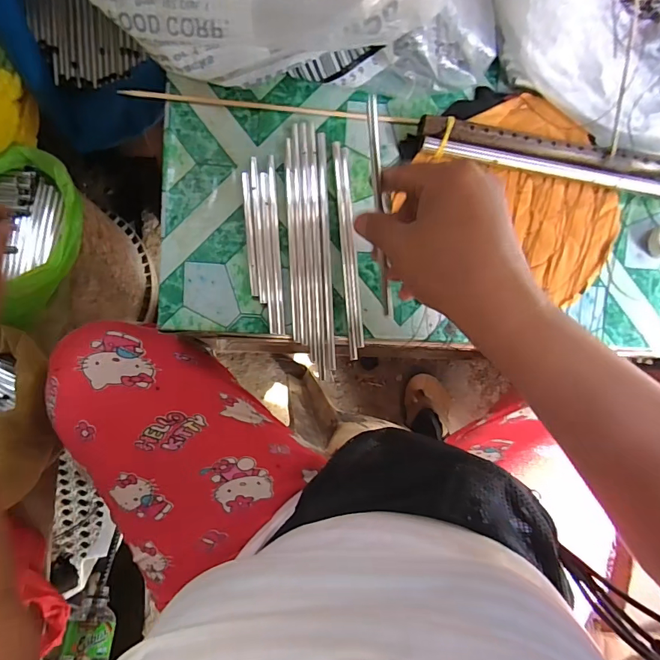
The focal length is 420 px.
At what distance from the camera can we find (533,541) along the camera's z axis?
1.197ft

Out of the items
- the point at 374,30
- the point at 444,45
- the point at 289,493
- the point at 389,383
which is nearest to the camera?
the point at 374,30

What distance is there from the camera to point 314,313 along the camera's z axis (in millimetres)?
347

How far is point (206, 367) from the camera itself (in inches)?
15.86

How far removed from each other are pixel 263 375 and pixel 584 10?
28.47 inches

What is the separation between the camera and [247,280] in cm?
34.2

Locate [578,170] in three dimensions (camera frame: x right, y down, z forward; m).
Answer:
(0.191, -0.120, 0.386)

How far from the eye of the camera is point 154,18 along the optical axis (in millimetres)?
301

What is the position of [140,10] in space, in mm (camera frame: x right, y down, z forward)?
(-129, -208, 299)

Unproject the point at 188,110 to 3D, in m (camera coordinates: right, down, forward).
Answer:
(-0.114, -0.167, 0.346)

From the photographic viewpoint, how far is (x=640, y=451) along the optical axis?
233mm

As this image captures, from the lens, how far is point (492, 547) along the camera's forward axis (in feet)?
1.078

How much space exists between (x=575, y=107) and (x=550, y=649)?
1.260 ft

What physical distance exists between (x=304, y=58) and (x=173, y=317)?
0.690 feet

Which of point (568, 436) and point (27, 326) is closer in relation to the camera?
point (568, 436)

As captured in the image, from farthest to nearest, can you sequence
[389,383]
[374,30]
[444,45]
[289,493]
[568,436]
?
[389,383]
[289,493]
[444,45]
[374,30]
[568,436]

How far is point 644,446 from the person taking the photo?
9.09 inches

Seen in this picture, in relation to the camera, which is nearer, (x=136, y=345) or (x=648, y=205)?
(x=136, y=345)

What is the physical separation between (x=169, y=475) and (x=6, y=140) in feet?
1.226

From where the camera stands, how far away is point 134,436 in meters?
0.327

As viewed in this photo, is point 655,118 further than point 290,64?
Yes

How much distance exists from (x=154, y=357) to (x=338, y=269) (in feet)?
0.574

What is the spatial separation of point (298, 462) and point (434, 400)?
594mm
